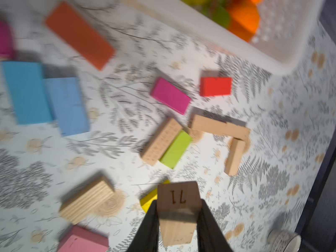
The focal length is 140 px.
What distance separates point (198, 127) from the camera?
0.781 ft

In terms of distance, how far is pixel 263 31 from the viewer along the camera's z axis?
0.189m

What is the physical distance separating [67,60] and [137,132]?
114mm

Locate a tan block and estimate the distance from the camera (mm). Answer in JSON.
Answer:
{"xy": [177, 209], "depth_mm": 80}

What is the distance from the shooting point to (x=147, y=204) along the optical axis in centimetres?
23.3

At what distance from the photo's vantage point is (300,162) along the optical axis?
0.449 metres

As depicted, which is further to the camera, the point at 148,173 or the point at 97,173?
the point at 148,173

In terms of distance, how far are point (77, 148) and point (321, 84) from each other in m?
0.626

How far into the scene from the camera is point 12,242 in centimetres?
18.6

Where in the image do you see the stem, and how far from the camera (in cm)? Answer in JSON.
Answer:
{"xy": [235, 157], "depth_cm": 29.2}

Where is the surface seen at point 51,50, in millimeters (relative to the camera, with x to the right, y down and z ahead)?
(-124, -76, 159)

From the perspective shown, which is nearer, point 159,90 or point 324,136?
point 159,90

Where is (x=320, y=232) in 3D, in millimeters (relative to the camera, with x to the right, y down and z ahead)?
(621, 405, 539)

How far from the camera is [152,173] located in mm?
240

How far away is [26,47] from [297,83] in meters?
0.518

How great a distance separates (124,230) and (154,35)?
28.9cm

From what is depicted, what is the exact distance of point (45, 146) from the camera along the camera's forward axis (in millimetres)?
176

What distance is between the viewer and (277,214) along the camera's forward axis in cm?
46.3
